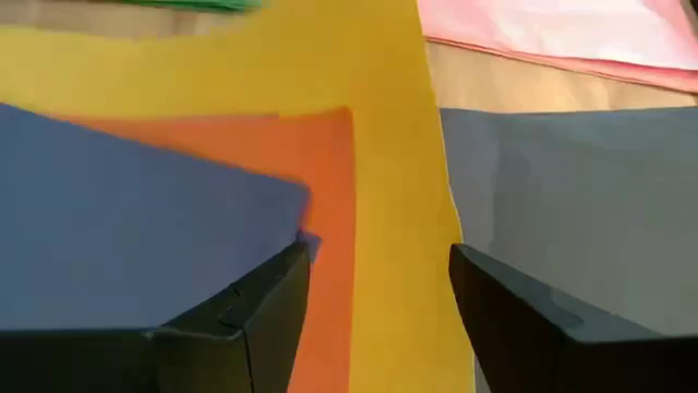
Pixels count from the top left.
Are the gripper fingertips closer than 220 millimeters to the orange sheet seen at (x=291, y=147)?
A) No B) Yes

B)

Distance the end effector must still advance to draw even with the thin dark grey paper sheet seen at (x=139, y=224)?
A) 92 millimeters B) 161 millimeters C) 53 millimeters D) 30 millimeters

C)

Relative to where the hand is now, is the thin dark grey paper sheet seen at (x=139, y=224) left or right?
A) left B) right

A)

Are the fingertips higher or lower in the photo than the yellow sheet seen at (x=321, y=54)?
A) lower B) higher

A)

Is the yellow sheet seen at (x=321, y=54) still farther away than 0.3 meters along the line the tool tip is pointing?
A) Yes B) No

B)

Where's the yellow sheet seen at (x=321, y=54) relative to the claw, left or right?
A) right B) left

B)

